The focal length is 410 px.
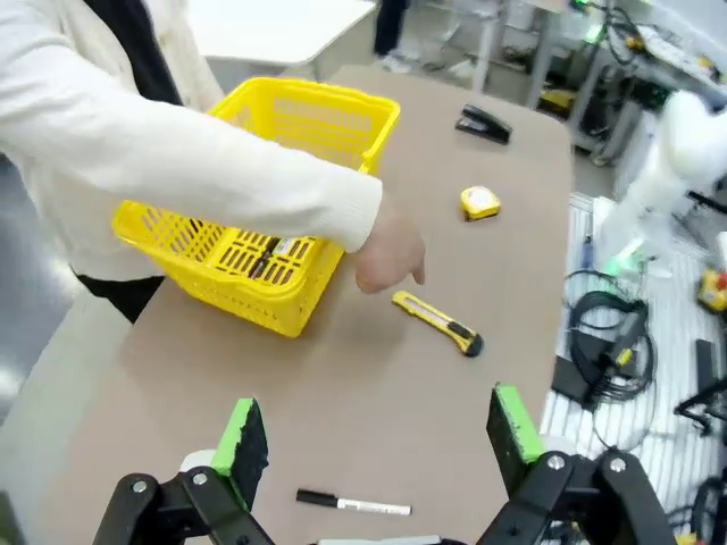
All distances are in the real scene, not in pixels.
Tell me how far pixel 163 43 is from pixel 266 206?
39.4 cm

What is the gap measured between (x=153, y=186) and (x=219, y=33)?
1.162 metres

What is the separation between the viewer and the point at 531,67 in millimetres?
2528

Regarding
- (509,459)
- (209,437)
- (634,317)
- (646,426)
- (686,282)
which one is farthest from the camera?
(686,282)

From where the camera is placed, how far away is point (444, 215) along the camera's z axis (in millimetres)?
686

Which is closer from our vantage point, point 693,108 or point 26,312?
point 693,108

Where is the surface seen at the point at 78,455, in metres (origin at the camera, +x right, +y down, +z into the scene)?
(-0.402, 0.255, 0.445)

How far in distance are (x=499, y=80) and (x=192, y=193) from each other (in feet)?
8.928

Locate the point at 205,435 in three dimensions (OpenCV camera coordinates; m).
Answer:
(-0.203, 0.206, 0.478)

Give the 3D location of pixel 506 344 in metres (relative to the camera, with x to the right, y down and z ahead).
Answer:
(0.205, 0.097, 0.557)

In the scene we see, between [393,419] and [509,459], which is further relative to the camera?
[393,419]

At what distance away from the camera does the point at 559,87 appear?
2149mm

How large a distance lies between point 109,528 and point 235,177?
305 millimetres

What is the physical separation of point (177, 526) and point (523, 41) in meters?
3.601

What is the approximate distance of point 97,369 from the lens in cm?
140.3

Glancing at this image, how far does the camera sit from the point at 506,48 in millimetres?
2641

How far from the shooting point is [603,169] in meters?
2.161

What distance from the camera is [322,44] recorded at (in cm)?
107.5

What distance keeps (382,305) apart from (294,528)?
12.85 inches

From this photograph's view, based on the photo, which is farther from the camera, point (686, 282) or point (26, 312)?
point (26, 312)

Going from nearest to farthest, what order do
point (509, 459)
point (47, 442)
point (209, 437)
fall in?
1. point (509, 459)
2. point (209, 437)
3. point (47, 442)

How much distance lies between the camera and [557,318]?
580mm

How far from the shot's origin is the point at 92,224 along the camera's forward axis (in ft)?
1.732
